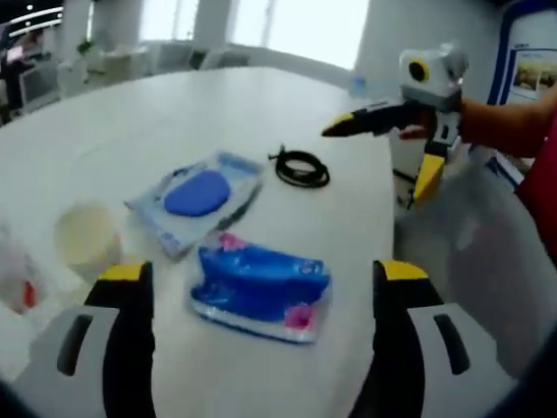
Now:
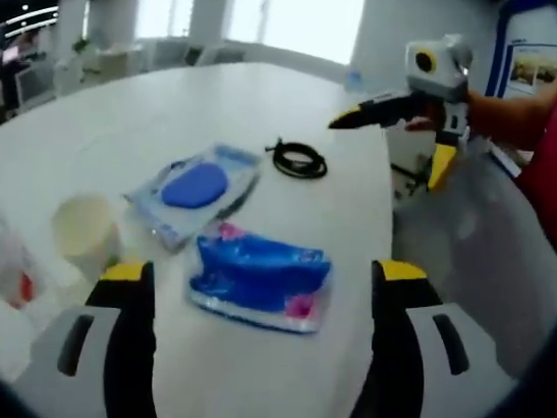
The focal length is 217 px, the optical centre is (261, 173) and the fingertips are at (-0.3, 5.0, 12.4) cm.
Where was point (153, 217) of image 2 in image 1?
[155, 225]
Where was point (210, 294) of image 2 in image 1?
[210, 303]
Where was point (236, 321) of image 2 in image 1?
[236, 330]
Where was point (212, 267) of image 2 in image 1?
[213, 277]
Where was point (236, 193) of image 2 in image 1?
[239, 201]
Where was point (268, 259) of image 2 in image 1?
[268, 270]
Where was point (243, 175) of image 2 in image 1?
[246, 184]
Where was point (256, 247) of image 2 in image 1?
[256, 257]
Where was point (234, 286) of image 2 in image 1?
[234, 296]
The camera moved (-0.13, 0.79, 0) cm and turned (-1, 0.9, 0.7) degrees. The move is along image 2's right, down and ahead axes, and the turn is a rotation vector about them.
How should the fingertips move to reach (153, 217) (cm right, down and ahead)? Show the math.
Same point in image 1: (155, 225)
Lens distortion: too large to triangulate
Depth ≈ 22.7 cm
Right of the camera ≈ -12.6 cm
Down from the camera ≈ 5.2 cm
Offset = (right, down, depth) - fingertips = (-12.6, 5.2, 22.7) - (-0.3, 5.0, 12.4) = (-12.3, 0.2, 10.3) cm
Between the fingers? no
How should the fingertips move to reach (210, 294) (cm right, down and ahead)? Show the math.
Same point in image 1: (210, 303)
Lens distortion: too large to triangulate
Depth ≈ 17.6 cm
Right of the camera ≈ -4.8 cm
Down from the camera ≈ 11.3 cm
Offset = (right, down, depth) - fingertips = (-4.8, 11.3, 17.6) - (-0.3, 5.0, 12.4) = (-4.5, 6.3, 5.2) cm
Between the fingers? no
